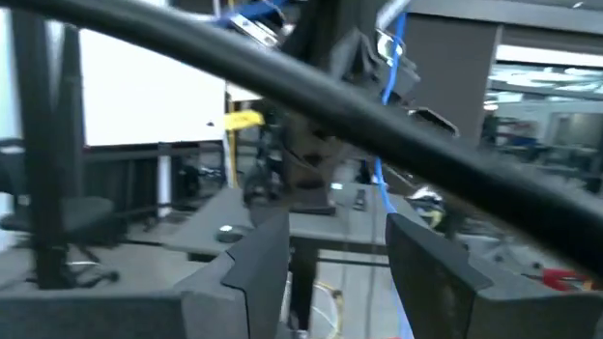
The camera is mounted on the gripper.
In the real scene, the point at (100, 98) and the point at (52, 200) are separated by 2.1 m, point to point.
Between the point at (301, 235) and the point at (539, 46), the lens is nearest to the point at (301, 235).
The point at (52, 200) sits 0.5 m from the camera.
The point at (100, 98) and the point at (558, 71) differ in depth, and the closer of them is the point at (100, 98).
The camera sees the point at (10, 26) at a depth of 0.4 m.
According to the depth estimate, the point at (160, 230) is 3.0 m from the camera.
